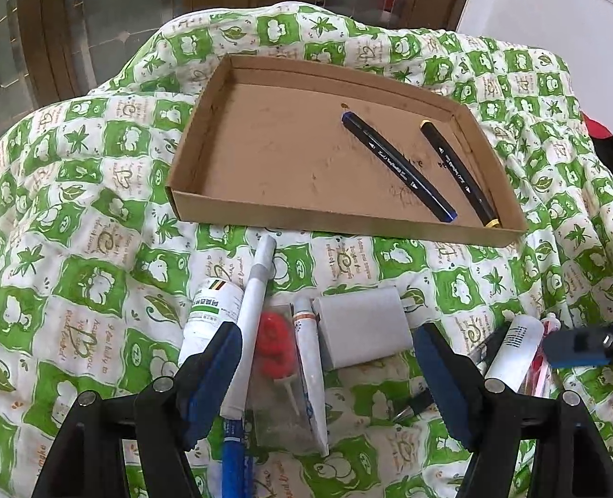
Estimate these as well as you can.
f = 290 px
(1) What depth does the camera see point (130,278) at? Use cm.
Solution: 16.2
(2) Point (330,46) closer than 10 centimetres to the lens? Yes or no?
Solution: no
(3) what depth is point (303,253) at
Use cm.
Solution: 21.5
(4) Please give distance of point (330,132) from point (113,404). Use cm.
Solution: 27.6
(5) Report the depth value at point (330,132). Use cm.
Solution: 27.1
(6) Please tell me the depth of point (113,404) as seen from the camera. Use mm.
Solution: 63
